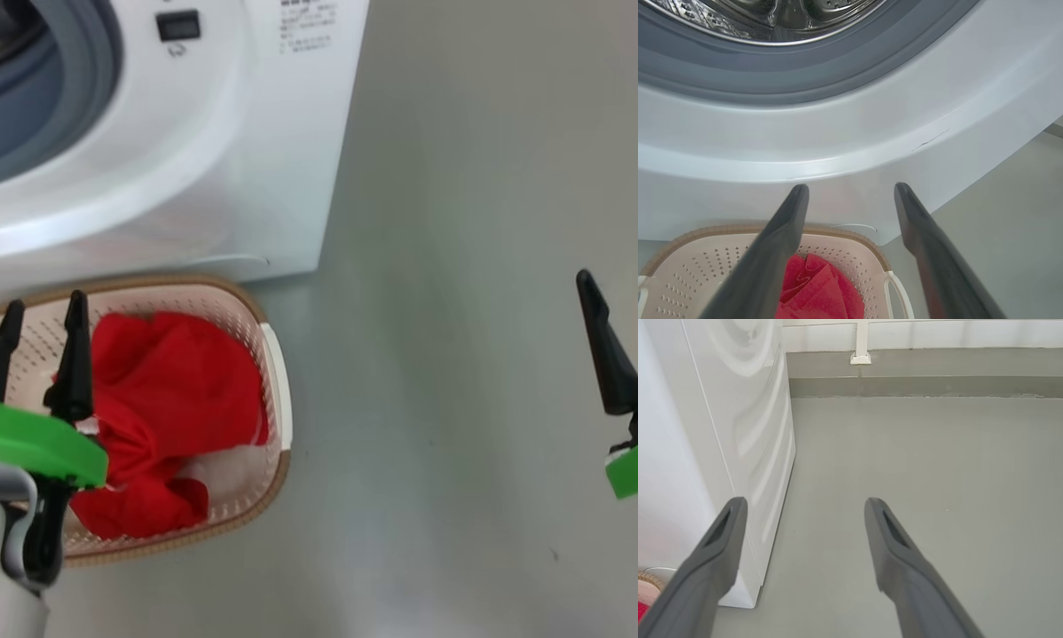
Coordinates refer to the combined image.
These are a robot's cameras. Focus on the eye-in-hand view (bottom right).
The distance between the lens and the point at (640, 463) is 233 millimetres.
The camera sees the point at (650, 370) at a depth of 176 millimetres.
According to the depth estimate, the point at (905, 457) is 742 millimetres from the camera.
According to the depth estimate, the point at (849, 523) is 587 millimetres from the camera.
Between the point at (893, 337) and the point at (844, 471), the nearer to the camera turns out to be the point at (844, 471).
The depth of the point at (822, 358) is 984 millimetres.
